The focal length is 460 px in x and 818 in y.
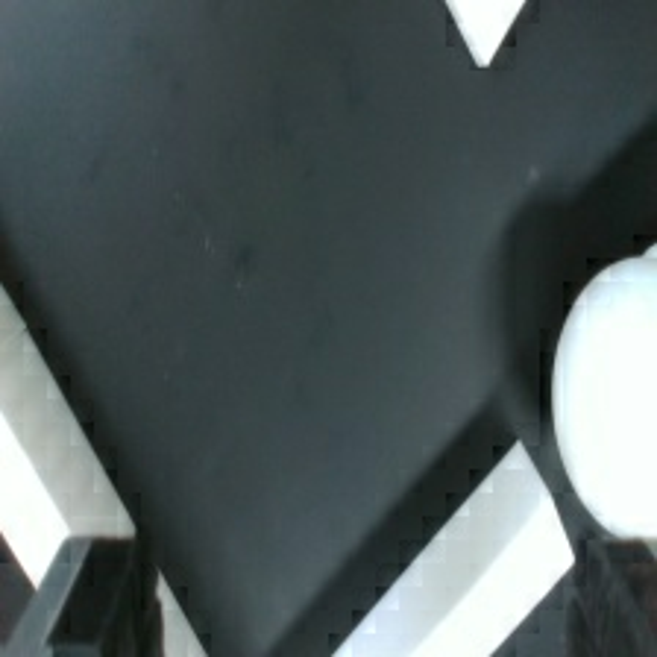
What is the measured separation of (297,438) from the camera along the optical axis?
0.676ft

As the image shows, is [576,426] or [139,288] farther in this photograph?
[139,288]

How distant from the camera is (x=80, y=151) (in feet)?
0.60

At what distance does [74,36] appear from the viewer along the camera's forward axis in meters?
0.18

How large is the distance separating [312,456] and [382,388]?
0.118ft

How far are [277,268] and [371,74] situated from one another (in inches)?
2.28

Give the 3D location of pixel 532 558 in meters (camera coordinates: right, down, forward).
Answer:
(0.079, 0.053, 0.185)

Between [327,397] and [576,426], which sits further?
[327,397]

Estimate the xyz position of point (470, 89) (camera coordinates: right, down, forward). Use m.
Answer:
(0.055, -0.052, 0.185)

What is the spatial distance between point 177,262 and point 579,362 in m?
0.15

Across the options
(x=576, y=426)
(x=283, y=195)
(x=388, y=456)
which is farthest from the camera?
(x=388, y=456)

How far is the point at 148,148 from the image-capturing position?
0.602ft

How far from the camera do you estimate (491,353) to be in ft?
0.67

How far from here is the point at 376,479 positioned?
0.692ft

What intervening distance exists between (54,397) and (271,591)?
105 millimetres

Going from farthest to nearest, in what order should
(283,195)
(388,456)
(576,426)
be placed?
1. (388,456)
2. (283,195)
3. (576,426)

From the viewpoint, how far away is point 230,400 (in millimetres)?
202

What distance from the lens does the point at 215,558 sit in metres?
0.21

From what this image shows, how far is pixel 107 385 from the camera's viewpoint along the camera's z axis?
0.652 ft

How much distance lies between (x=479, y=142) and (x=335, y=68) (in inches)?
2.39

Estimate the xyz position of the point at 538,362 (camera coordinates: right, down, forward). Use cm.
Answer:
(9.1, 1.0, 20.5)

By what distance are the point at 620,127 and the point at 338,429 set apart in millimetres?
137

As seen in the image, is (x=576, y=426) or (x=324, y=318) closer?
(x=576, y=426)
